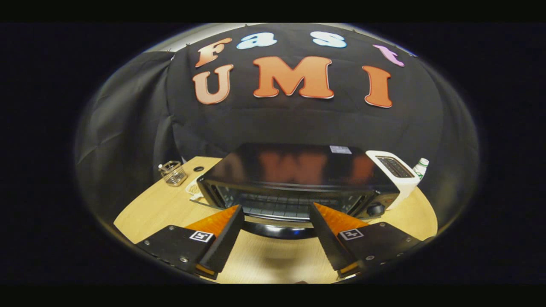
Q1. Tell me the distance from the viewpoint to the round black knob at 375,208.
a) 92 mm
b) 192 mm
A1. b

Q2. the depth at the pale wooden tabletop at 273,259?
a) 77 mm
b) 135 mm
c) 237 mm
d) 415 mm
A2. c

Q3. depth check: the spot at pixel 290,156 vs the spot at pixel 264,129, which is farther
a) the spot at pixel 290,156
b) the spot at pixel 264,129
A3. b

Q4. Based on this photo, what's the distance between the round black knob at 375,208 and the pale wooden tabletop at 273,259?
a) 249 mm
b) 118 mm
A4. a

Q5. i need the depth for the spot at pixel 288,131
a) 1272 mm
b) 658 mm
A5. b

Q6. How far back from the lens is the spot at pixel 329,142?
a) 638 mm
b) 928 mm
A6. a

